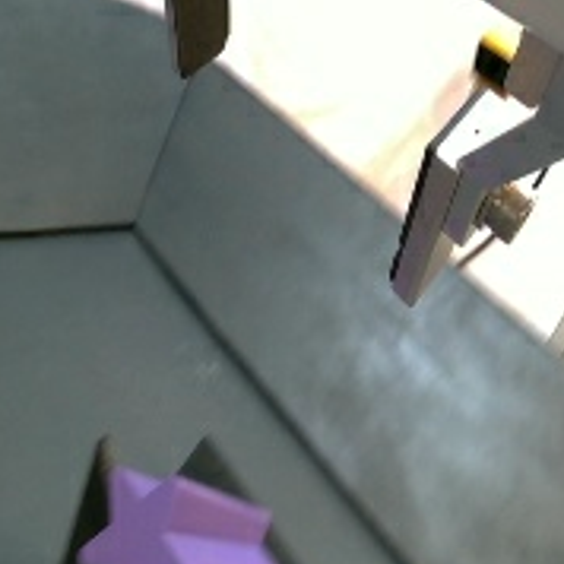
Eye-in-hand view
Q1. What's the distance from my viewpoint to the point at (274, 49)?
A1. about 74.6 cm

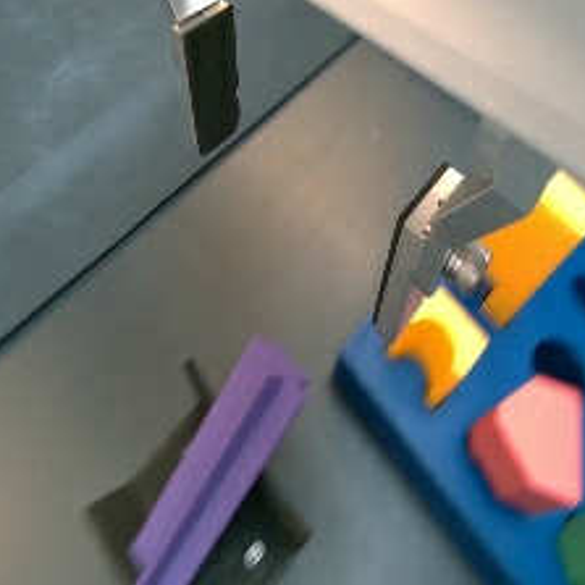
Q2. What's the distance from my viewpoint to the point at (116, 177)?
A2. about 38.7 cm

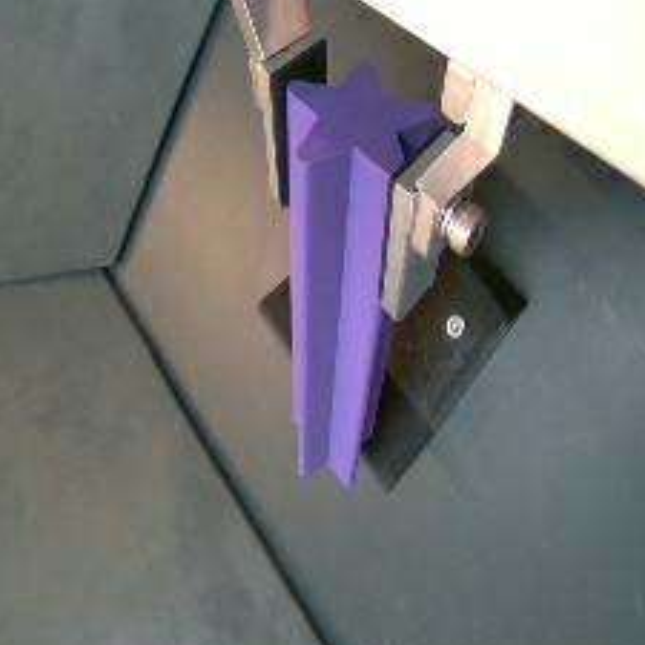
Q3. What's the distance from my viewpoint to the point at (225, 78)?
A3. about 33.7 cm

